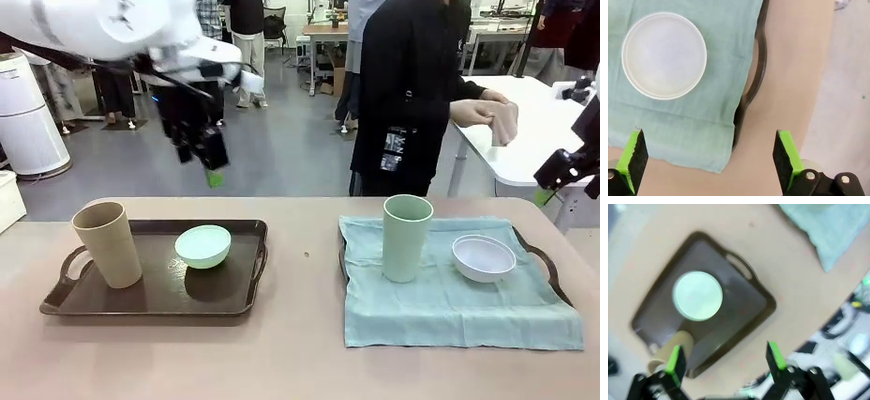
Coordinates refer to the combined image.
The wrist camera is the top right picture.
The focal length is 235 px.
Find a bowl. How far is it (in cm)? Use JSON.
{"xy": [665, 54], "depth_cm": 34.4}
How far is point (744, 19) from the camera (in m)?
0.335
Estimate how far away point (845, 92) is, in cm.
125.9
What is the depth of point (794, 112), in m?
0.359
